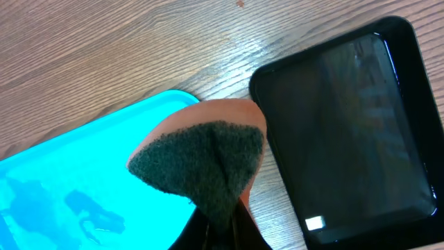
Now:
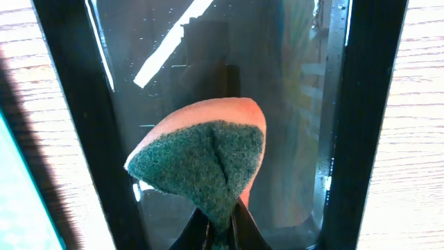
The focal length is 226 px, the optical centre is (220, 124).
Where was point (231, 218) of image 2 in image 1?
on the gripper
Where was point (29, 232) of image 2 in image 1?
hidden
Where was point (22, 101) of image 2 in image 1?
hidden
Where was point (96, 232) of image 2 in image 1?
[269, 226]
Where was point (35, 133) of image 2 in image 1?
hidden
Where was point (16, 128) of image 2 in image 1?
hidden
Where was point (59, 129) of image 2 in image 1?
hidden
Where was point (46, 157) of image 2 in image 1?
hidden
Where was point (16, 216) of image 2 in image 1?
hidden
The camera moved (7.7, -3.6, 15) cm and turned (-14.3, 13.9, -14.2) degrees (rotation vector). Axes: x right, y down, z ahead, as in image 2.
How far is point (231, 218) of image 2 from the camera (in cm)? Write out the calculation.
Same point in image 1: it moves with the camera, so can't triangulate
Depth ≈ 7.5 cm
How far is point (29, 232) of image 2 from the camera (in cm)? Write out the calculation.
Same point in image 1: hidden, so can't triangulate
Depth ≈ 20.4 cm
